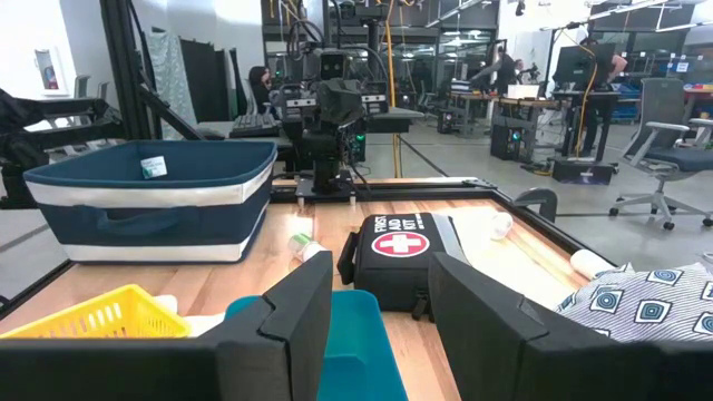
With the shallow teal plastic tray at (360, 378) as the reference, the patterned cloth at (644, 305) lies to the right in the picture.
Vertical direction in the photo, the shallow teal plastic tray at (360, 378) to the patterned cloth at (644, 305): up.
